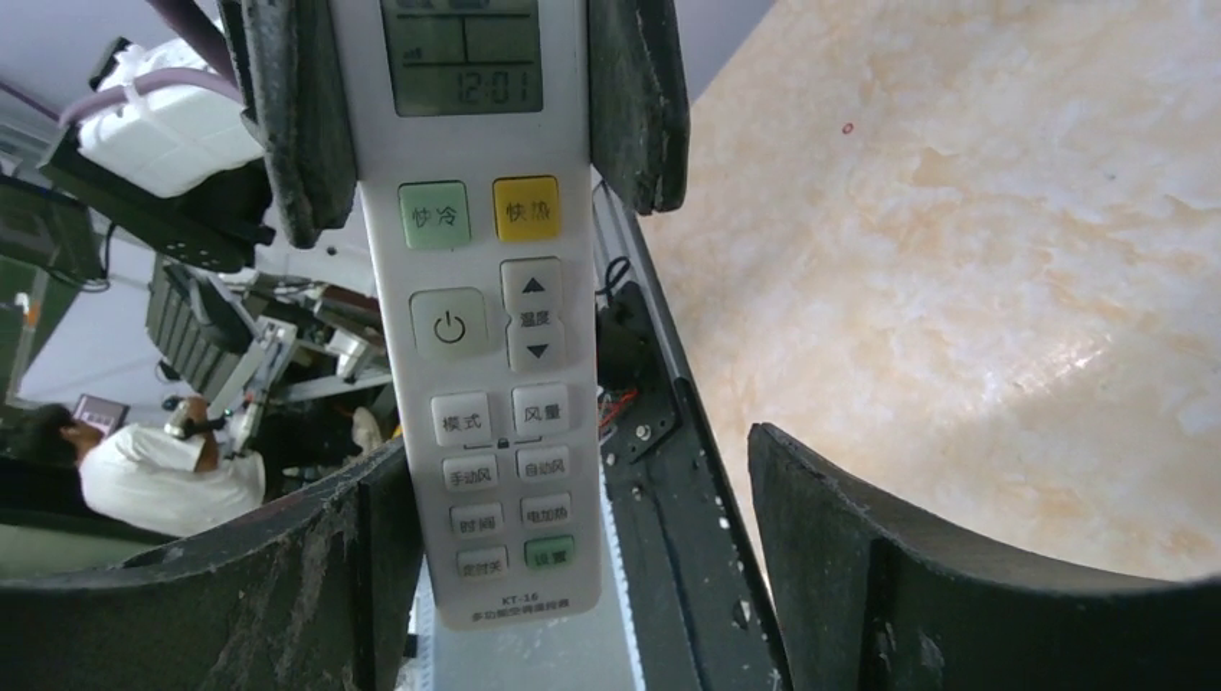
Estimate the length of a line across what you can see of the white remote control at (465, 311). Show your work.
True size: about 3.4 cm
Opposite edges: (384, 315), (594, 307)
Apparent size = sqrt((594 - 384)^2 + (315 - 307)^2) = 210 px
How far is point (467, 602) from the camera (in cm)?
12.6
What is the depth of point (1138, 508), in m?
0.274
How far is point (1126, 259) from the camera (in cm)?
31.0
